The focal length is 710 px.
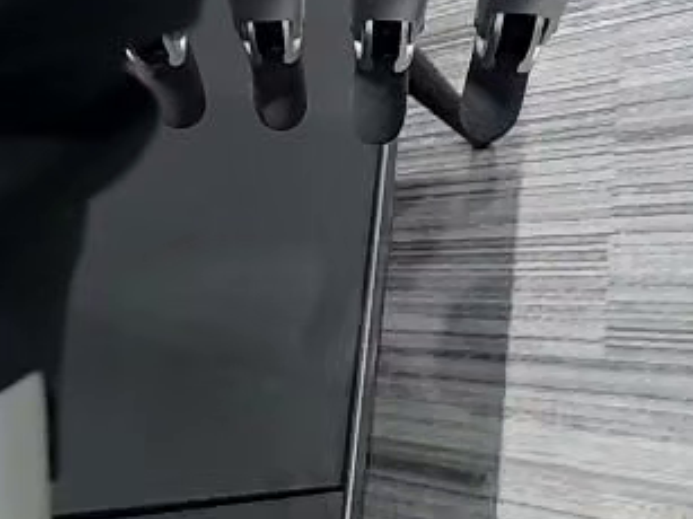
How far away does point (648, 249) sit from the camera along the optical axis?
1.917ft

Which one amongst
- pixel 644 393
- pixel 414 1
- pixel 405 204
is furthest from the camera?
pixel 405 204

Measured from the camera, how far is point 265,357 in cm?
37.8

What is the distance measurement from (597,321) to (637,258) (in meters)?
0.060

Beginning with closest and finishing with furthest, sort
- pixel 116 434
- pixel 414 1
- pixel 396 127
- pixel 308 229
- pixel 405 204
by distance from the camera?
1. pixel 414 1
2. pixel 396 127
3. pixel 116 434
4. pixel 308 229
5. pixel 405 204

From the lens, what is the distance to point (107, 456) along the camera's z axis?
0.299 meters

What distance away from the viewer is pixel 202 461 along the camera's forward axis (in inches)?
13.45

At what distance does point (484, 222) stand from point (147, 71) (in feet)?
1.828

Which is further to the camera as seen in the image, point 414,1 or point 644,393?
point 644,393

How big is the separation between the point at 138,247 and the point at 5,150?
0.260 meters

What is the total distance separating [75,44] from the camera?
64mm

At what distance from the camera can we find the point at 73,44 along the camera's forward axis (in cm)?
6.4

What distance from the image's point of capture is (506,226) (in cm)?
65.8

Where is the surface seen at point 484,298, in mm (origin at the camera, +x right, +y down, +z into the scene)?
(126, 36, 655)

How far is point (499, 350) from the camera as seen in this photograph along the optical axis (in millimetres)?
635

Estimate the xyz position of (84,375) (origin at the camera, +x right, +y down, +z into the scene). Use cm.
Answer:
(-10.9, 4.8, 29.1)

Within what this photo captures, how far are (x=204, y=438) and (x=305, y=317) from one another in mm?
96

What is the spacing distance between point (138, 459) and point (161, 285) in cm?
7.9

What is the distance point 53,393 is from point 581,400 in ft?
1.860

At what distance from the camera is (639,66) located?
621mm

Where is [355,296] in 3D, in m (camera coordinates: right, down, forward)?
(0.005, 0.023, 0.450)

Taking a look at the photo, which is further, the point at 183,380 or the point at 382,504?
the point at 382,504

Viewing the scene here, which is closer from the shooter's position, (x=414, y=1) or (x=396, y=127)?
(x=414, y=1)
